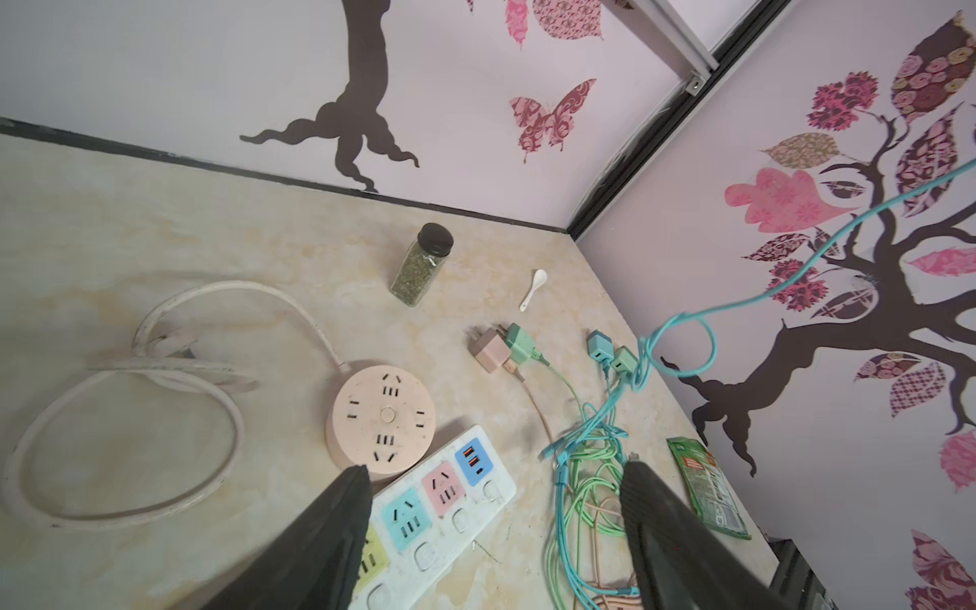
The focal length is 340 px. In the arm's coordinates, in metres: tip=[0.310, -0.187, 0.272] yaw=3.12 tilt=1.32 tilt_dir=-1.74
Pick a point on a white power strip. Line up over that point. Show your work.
White power strip: at (438, 505)
Where the gripper would land: below the image
Offset right in the image ≈ 0.080 m
Offset up in the image ≈ 0.068 m
Image right, in the arm's axes = (cos(yaw), sin(yaw)) = (cos(3.12), sin(3.12)) = (-1.000, 0.022)
Image up, in the arm's axes = (-sin(yaw), cos(yaw)) = (-0.022, -1.000)
Move = offset right × image right + offset up × image up = 0.080 × (-1.000, 0.022) + 0.068 × (-0.022, -1.000) = (-0.081, -0.066) m
Target = tip + move = (0.310, -0.187) + (-0.081, -0.066) = (0.229, -0.253) m
Distance to move = √((-0.081)² + (-0.066)²) = 0.104 m
Lined up before moving (within 0.02 m)? 0.104 ≥ 0.02, so no
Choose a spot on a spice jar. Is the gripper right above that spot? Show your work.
Spice jar: at (428, 250)
Where the gripper would land: below the image
Offset right in the image ≈ 0.010 m
Offset up in the image ≈ 0.291 m
Image right, in the arm's axes = (cos(yaw), sin(yaw)) = (cos(3.12), sin(3.12)) = (-1.000, 0.022)
Image up, in the arm's axes = (-sin(yaw), cos(yaw)) = (-0.022, -1.000)
Move = offset right × image right + offset up × image up = 0.010 × (-1.000, 0.022) + 0.291 × (-0.022, -1.000) = (-0.016, -0.291) m
Target = tip + move = (0.310, -0.187) + (-0.016, -0.291) = (0.294, -0.478) m
Distance to move = √((-0.016)² + (-0.291)²) = 0.291 m
Lined up (within 0.02 m)? 0.291 ≥ 0.02, so no
